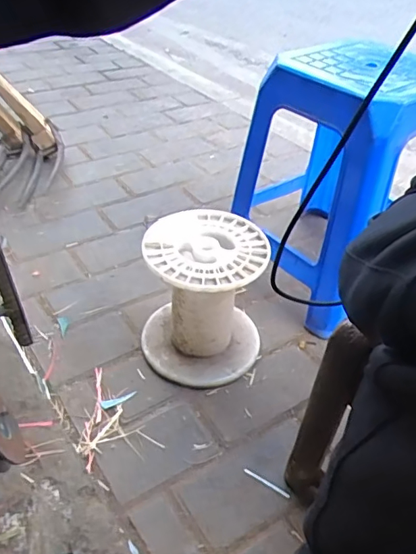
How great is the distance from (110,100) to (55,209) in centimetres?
93.2

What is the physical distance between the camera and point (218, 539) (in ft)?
2.172

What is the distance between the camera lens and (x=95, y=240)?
3.994 ft

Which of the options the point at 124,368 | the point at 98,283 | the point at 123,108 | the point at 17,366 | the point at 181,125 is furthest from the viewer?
the point at 123,108

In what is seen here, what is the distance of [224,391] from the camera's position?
2.788 feet

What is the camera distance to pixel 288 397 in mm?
848

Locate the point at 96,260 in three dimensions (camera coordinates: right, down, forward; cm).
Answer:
(-26.5, -4.0, 115.7)

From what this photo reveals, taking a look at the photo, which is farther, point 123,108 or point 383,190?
point 123,108

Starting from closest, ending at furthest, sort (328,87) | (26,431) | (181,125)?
(26,431) → (328,87) → (181,125)

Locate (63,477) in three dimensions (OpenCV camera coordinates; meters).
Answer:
(-0.159, 0.221, 0.530)

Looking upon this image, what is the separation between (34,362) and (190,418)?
1.019 feet

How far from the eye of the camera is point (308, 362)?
2.993ft

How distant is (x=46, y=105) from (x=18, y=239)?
0.997 meters

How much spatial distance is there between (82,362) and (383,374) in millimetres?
791

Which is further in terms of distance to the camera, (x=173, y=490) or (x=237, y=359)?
(x=237, y=359)

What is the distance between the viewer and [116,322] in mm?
987

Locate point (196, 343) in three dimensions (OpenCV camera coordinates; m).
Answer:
(-0.021, 0.118, 0.865)

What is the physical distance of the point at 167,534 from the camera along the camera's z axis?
0.665m

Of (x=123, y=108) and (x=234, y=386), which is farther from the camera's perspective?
(x=123, y=108)

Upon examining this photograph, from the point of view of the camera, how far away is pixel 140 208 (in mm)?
1322

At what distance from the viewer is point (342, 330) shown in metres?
0.550

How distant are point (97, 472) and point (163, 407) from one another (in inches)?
5.85

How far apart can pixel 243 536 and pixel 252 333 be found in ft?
1.232
